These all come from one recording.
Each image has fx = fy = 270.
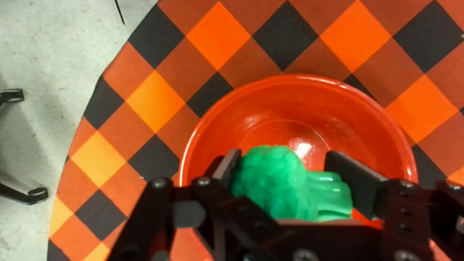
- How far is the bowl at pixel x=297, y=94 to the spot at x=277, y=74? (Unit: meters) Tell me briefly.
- I get 0.043 m.
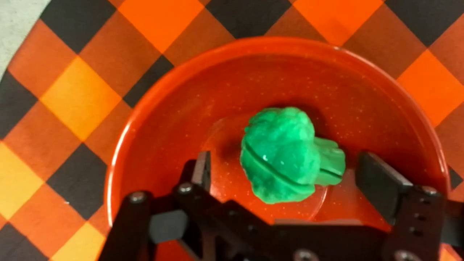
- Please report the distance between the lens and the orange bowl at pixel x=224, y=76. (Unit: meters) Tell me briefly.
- I'd say 0.140 m.
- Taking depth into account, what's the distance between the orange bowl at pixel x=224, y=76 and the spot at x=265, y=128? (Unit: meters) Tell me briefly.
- approx 0.035 m
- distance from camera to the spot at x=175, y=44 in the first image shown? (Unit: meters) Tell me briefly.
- The depth is 0.239 m.
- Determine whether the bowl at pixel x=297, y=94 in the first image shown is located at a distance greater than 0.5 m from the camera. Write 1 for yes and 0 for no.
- 0
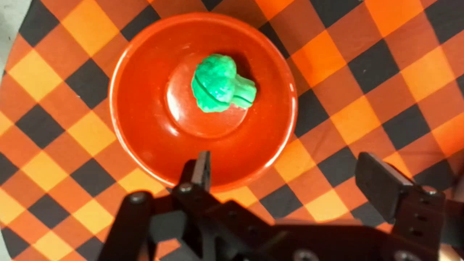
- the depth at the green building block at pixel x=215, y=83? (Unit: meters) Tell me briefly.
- About 0.224 m from the camera.
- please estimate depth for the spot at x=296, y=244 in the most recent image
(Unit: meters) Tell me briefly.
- 0.077 m from the camera.
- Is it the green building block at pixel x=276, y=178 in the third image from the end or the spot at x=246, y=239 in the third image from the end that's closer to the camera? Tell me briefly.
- That's the spot at x=246, y=239 in the third image from the end.
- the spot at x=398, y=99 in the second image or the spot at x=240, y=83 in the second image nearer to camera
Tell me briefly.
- The nearer one is the spot at x=398, y=99 in the second image.
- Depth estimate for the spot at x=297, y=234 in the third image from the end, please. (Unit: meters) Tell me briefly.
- The spot at x=297, y=234 in the third image from the end sits about 0.082 m away.
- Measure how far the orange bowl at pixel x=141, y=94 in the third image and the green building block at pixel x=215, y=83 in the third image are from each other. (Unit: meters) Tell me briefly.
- Somewhere around 0.090 m.
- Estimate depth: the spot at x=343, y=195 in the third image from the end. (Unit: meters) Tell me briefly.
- About 0.129 m from the camera.
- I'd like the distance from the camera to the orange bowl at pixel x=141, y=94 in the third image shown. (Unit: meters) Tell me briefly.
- Depth: 0.269 m.
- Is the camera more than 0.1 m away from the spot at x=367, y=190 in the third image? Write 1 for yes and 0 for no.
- 1
